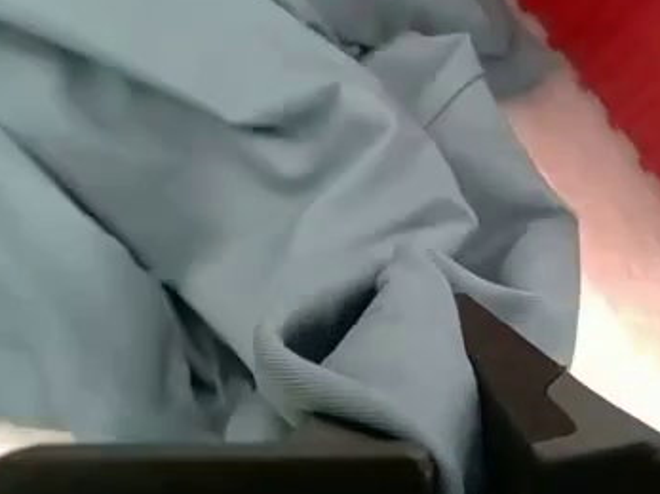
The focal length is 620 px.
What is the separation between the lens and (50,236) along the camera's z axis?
0.733 ft

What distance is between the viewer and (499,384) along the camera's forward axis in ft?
0.234

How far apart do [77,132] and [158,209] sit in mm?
42

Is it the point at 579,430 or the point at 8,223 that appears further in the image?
the point at 8,223

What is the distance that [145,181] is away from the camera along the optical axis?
0.776 feet

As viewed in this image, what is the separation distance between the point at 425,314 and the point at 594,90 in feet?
1.032

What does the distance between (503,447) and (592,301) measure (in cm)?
28.9

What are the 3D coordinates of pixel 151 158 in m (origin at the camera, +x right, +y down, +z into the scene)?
(-0.067, -0.034, 0.237)

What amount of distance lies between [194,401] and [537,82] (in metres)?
0.267

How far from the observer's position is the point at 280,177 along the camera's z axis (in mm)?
223

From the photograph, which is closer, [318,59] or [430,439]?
[430,439]

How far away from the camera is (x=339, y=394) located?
0.068 metres

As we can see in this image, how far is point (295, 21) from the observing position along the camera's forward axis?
23.9 cm

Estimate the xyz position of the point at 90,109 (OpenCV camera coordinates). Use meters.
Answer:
(-0.092, -0.054, 0.243)

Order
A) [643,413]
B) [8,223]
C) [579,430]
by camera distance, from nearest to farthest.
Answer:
[579,430] → [8,223] → [643,413]

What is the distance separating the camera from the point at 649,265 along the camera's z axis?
0.341 metres

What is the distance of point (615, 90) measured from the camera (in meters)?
0.333

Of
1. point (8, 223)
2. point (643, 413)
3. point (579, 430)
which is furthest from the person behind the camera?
point (643, 413)

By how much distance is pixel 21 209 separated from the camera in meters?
0.224

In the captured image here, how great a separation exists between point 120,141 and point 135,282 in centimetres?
5.4

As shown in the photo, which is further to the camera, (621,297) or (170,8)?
(621,297)

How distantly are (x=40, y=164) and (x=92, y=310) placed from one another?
61mm

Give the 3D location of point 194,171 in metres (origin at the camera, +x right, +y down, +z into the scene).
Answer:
(-0.050, -0.029, 0.236)
